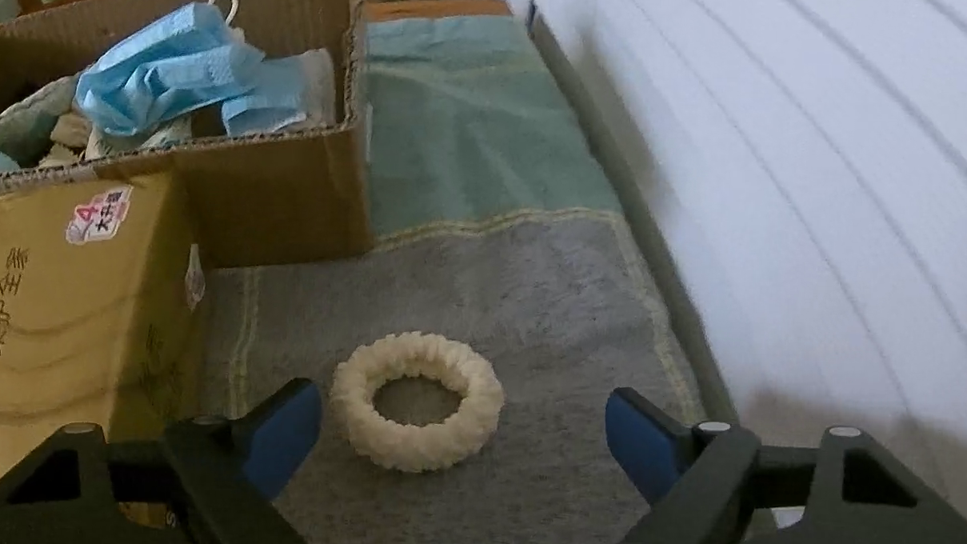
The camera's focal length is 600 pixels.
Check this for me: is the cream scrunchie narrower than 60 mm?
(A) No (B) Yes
(B) Yes
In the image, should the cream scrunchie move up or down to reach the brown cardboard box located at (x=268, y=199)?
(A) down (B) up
(B) up
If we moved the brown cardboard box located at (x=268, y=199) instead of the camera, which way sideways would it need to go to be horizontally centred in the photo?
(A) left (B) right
(B) right
